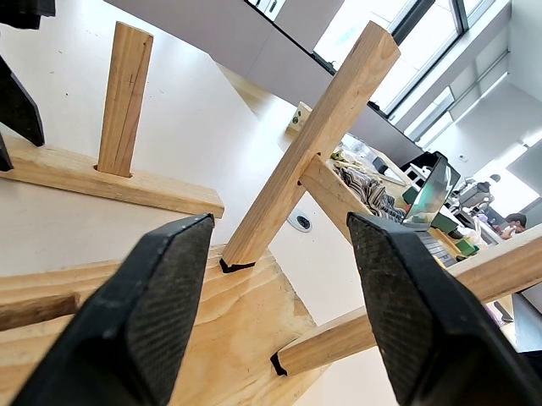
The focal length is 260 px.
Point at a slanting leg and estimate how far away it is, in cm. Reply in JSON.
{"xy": [373, 55], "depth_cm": 17.7}
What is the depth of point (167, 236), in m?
0.07
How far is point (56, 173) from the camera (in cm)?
21.0
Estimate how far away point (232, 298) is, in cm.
22.1
